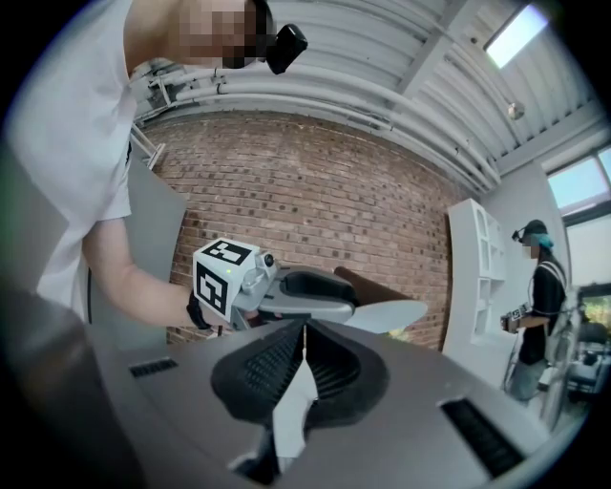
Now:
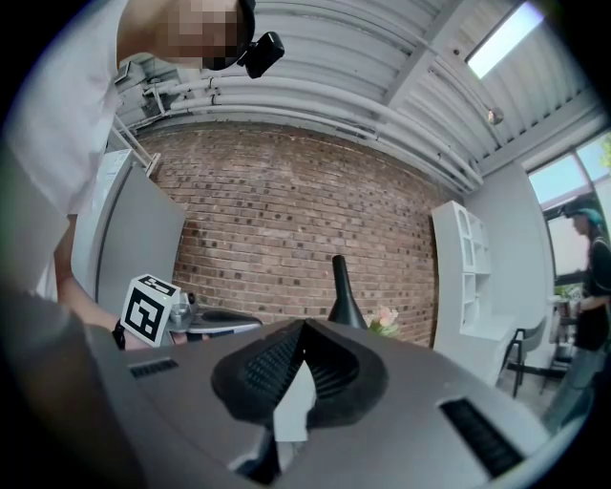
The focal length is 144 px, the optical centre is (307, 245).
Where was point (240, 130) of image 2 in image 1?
[246, 119]
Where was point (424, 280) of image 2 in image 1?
[437, 283]
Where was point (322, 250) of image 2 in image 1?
[328, 246]
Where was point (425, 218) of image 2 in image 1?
[441, 216]
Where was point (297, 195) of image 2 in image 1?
[304, 185]
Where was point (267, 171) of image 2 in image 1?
[273, 160]
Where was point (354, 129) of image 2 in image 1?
[367, 118]
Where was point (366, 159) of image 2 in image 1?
[379, 150]
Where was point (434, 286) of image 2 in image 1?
[447, 289]
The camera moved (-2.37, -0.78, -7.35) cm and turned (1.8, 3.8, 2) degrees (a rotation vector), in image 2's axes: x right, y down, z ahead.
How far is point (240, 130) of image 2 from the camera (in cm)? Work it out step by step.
Match in image 1: (246, 119)
Lens distortion: too large to triangulate
Depth by eye ≈ 104.3 cm
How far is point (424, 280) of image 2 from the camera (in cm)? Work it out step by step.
Match in image 1: (437, 283)
Lens distortion: too large to triangulate
Depth by eye ≈ 110.0 cm
